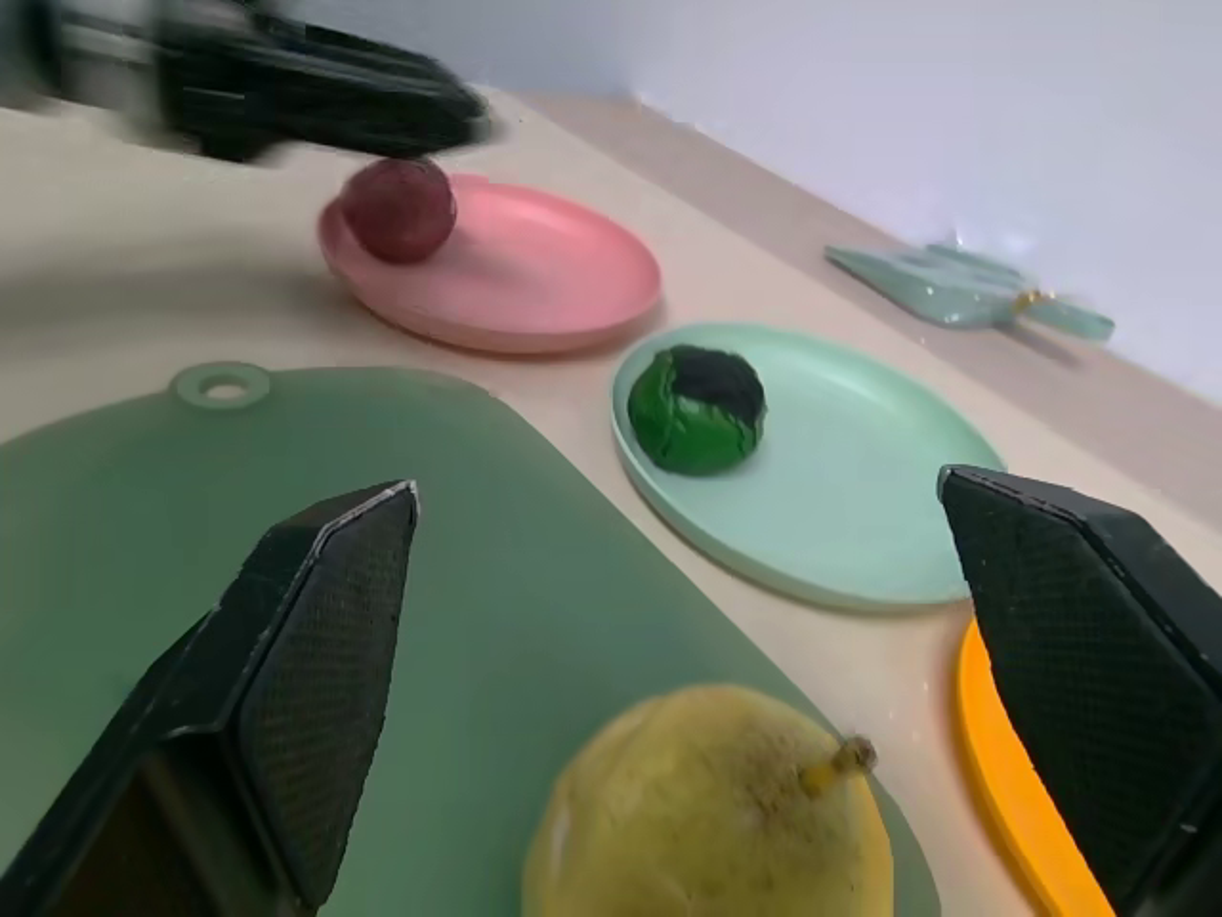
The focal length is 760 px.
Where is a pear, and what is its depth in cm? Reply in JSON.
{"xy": [711, 803], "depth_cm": 13.1}
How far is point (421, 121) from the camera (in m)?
0.258
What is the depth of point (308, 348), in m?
0.342
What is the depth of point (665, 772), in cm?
13.9
